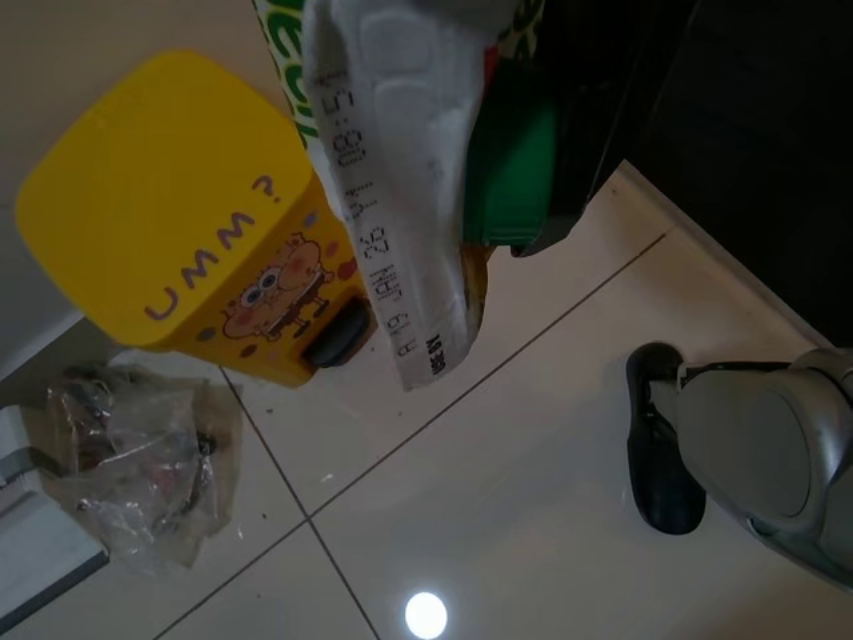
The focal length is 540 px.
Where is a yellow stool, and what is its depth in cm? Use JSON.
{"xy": [176, 214], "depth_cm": 41.0}
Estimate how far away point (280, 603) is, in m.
0.628
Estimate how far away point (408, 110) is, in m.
0.066
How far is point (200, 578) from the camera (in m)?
0.635
